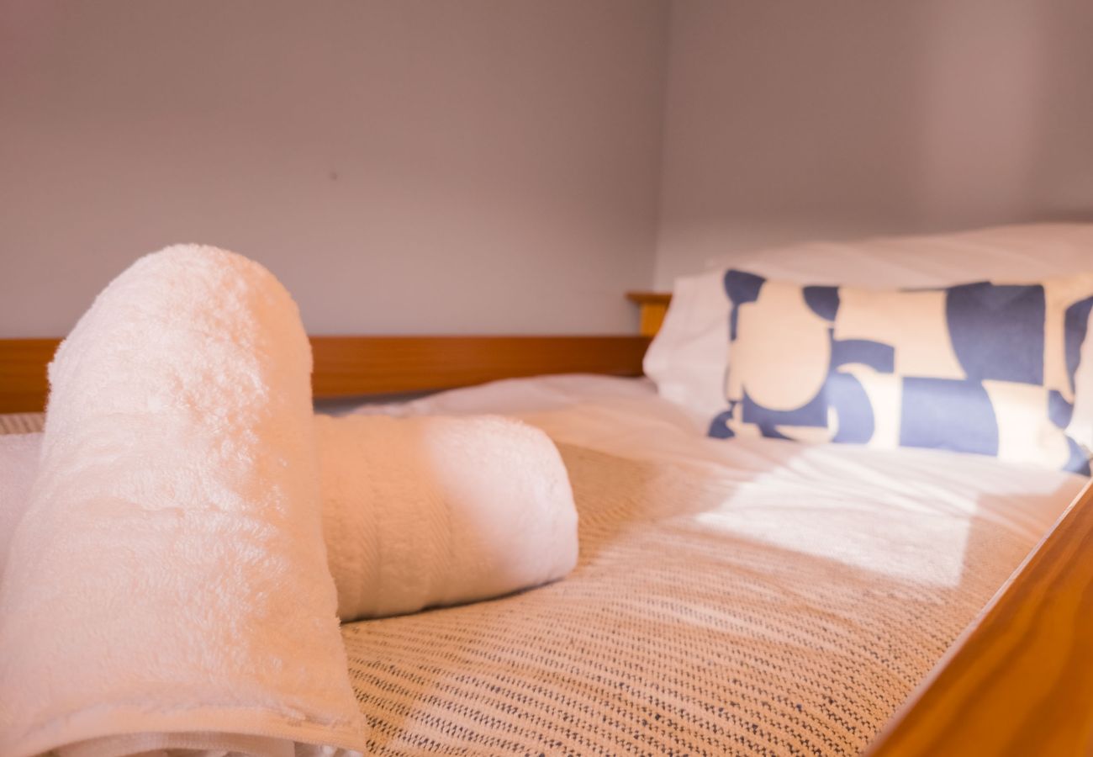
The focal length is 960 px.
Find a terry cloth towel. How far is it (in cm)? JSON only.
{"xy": [440, 510], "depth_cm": 63.7}
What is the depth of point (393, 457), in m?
0.650
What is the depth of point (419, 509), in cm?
62.9
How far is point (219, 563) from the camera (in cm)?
45.0
